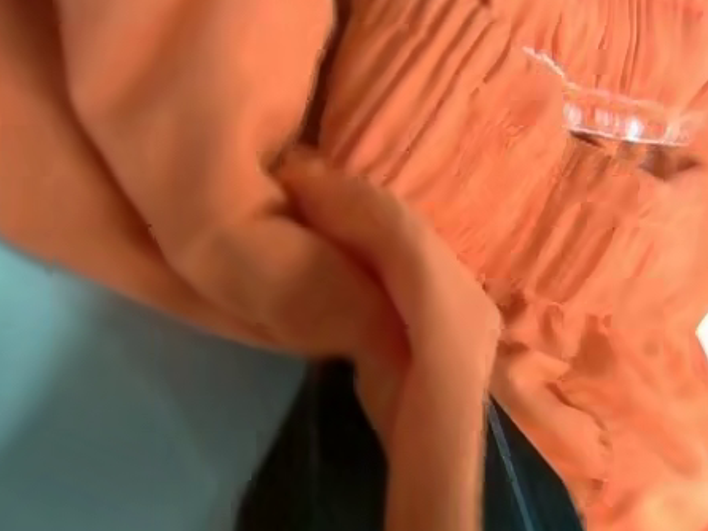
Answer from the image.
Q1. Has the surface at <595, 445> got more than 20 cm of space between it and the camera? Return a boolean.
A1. false

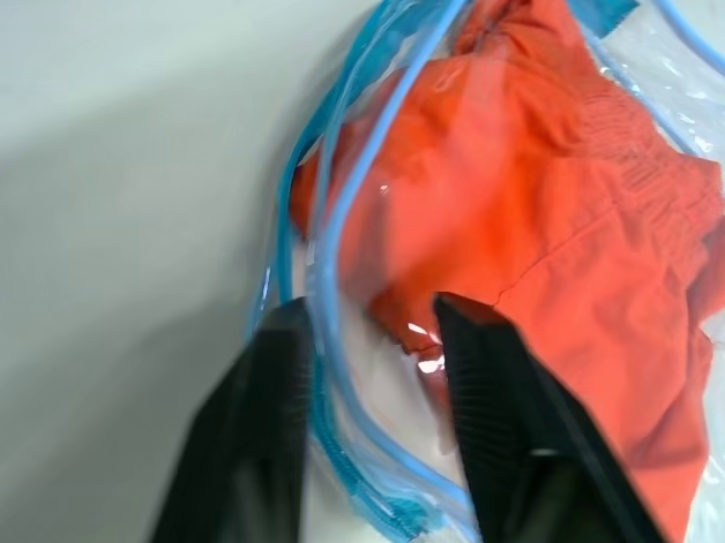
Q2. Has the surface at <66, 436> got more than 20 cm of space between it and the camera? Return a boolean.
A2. false

